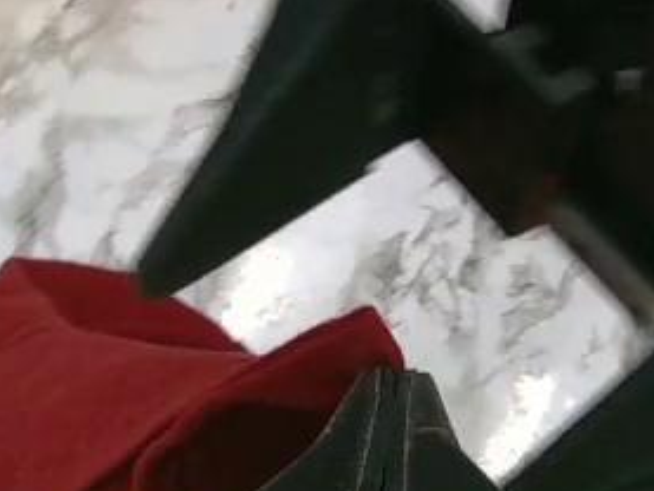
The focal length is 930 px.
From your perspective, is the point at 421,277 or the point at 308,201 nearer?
the point at 308,201

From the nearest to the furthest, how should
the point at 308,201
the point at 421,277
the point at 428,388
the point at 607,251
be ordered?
the point at 428,388, the point at 607,251, the point at 308,201, the point at 421,277

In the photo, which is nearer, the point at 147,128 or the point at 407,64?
the point at 407,64

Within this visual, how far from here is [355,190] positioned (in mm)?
612

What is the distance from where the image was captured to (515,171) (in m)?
0.193

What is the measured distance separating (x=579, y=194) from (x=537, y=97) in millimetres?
25

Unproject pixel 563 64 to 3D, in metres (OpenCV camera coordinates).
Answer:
(0.045, -0.035, 0.174)

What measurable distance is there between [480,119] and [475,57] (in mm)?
15

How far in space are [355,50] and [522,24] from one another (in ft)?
0.112

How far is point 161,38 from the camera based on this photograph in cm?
62.7

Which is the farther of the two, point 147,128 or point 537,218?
point 147,128

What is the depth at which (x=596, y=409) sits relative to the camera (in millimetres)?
146

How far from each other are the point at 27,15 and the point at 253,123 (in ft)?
1.551

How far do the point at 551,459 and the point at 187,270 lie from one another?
0.321 feet

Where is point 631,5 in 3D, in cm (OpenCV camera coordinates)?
(5.0, -4.0, 14.9)

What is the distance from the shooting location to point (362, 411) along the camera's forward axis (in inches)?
4.71

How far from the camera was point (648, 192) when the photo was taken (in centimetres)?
16.1

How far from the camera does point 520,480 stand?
6.01 inches

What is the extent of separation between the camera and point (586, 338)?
0.602m

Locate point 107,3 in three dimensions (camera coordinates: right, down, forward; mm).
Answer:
(-142, -158, 630)

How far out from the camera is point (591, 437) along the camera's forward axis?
5.74 inches

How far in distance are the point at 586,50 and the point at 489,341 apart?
1.426 ft

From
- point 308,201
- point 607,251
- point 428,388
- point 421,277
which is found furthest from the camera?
point 421,277
